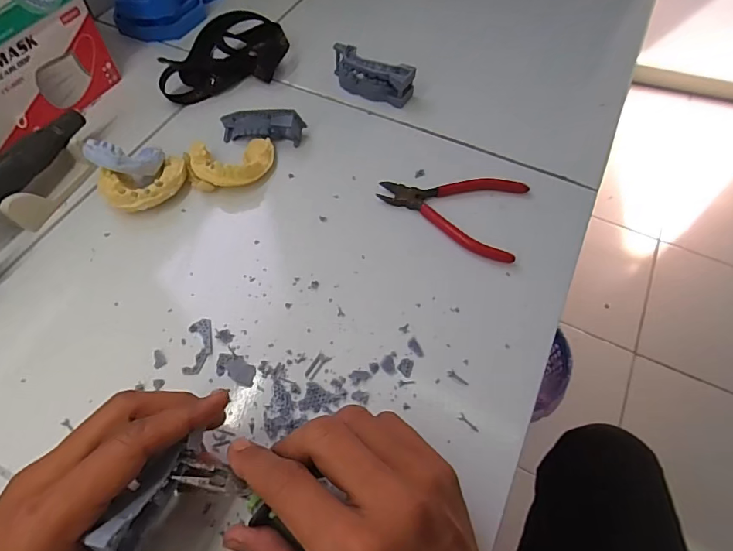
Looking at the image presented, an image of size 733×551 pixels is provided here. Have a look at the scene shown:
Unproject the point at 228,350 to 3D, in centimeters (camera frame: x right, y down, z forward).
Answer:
(-9.9, 5.4, 32.2)

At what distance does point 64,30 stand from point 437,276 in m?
0.392

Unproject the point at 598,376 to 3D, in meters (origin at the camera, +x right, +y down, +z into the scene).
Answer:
(0.577, 0.251, 1.124)

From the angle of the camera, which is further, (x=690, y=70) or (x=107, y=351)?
(x=690, y=70)

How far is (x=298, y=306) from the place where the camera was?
1.119ft

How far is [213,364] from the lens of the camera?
317 millimetres

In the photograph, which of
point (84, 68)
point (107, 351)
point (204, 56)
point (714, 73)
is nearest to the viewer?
point (107, 351)

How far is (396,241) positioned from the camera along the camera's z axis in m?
0.371

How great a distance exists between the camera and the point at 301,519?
19.4cm

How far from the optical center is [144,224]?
37.8cm

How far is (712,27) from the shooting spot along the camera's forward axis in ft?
4.100

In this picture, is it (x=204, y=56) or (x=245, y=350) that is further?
(x=204, y=56)

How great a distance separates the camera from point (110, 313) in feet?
1.103

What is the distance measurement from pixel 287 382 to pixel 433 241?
0.528 feet

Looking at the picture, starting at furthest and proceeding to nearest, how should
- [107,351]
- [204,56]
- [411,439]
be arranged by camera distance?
[204,56], [107,351], [411,439]

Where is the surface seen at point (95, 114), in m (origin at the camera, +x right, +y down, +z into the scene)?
(-0.262, -0.156, 0.437)

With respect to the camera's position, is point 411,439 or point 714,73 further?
point 714,73

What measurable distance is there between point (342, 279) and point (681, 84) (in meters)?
1.727

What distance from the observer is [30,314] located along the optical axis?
0.336m

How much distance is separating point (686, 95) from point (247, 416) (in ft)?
6.030

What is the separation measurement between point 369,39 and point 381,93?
0.111 meters

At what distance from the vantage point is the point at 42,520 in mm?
196

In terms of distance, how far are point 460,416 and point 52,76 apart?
0.452 m
